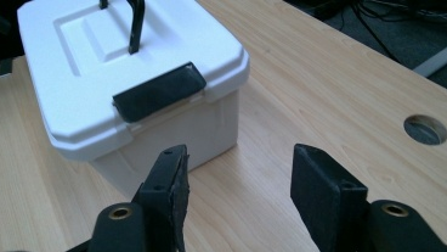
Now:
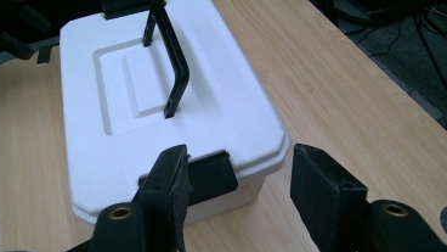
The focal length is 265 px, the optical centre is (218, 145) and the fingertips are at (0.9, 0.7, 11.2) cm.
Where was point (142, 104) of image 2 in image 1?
[107, 49]
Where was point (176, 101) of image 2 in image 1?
[137, 35]
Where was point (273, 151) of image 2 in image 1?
[235, 59]
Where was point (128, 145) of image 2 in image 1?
[97, 79]
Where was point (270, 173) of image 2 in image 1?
[238, 85]
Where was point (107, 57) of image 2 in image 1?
[67, 25]
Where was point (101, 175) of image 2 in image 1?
[75, 106]
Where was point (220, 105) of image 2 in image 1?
[178, 35]
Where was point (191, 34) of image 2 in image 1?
out of view
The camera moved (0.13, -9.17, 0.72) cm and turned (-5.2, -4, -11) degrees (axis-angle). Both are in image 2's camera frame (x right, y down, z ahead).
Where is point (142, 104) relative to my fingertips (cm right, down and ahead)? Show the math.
Match in image 1: (107, 49)
Lens distortion: small
Corrected for the turn = (107, 49) rotated by (5.2, 4, 11) degrees = (147, 5)
Shift in y = 5 - 104 = -99 px
Pixels from centre = 5 - 145 = -140 px
Depth = (focal length × move down - pixels from centre × move ahead) / shift = (265 × (-9.17) - (-140) × 0.72) / (-99) = (-2430.05 - (-100.8)) / (-99) = -2329.25 / (-99) = 23.5 cm
Right of the camera = (x - centre x) × depth / focal length = (142 - 218) × 23.5 / 265 = -6.7 cm
Down from the camera = (y - centre y) × depth / focal length = (104 - 145) × 23.5 / 265 = -3.6 cm
From the fingertips = (right, down, depth) - fingertips = (-6.7, -3.6, 23.5) - (0.9, 0.7, 11.2) = (-7.6, -4.3, 12.3) cm
Between the fingers? no
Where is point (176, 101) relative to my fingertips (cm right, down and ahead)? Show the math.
Match in image 1: (137, 35)
Lens distortion: small
Corrected for the turn = (137, 35) rotated by (5.2, 4, 11) degrees = (179, -4)
Shift in y = -4 - 101 = -105 px
Pixels from centre = -4 - 145 = -149 px
Depth = (focal length × move down - pixels from centre × move ahead) / shift = (265 × (-9.17) - (-149) × 0.72) / (-105) = (-2430.05 - (-107.28)) / (-105) = -2322.77 / (-105) = 22.1 cm
Right of the camera = (x - centre x) × depth / focal length = (176 - 218) × 22.1 / 265 = -3.5 cm
Down from the camera = (y - centre y) × depth / focal length = (101 - 145) × 22.1 / 265 = -3.7 cm
From the fingertips = (right, down, depth) - fingertips = (-3.5, -3.7, 22.1) - (0.9, 0.7, 11.2) = (-4.4, -4.4, 10.9) cm
Between the fingers? no
